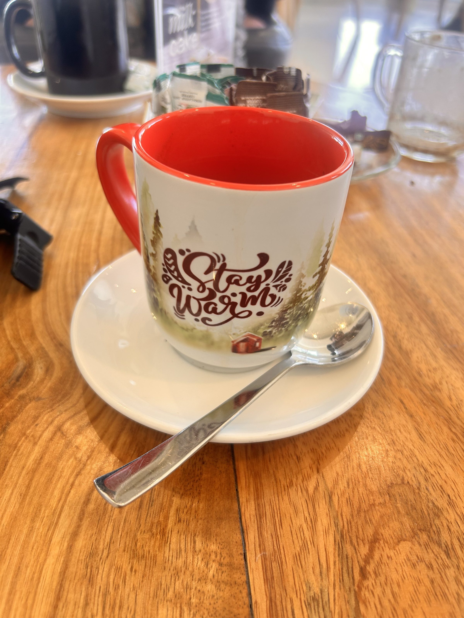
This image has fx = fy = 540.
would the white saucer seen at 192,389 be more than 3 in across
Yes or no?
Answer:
yes
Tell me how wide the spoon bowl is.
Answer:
1.1 in
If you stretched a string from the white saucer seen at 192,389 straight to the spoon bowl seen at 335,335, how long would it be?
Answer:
2.8 in
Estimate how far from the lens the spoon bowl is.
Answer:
9.8 in
